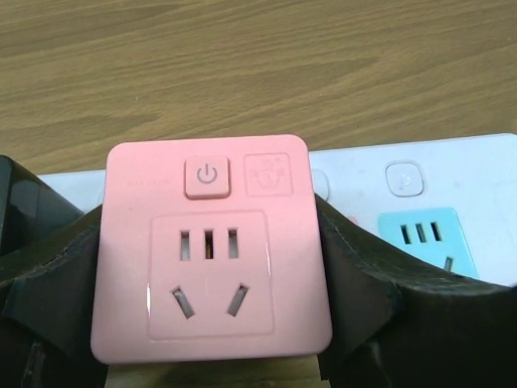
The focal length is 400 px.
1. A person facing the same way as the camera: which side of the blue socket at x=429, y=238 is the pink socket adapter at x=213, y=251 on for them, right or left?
Left
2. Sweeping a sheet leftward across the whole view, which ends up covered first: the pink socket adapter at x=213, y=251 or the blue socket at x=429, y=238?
The blue socket
